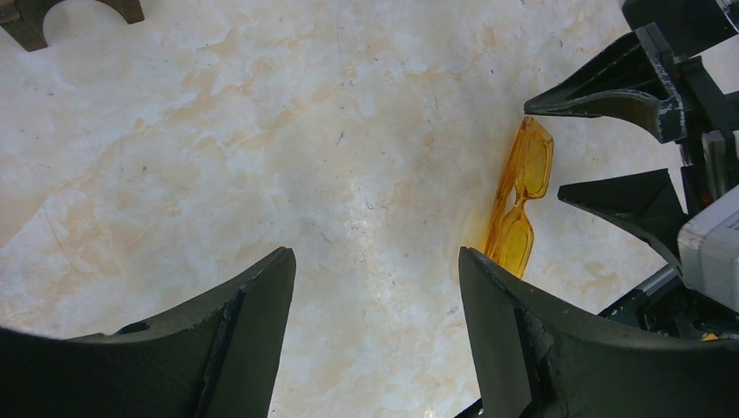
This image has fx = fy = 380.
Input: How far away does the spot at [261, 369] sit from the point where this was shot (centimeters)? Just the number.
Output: 10.7
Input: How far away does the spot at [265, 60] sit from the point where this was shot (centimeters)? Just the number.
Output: 24.3
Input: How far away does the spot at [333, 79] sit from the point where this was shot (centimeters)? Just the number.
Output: 26.2
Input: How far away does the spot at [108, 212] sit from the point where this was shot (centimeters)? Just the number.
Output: 20.5
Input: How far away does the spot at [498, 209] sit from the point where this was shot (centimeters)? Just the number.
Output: 31.1
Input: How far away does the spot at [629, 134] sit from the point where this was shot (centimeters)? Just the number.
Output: 39.3
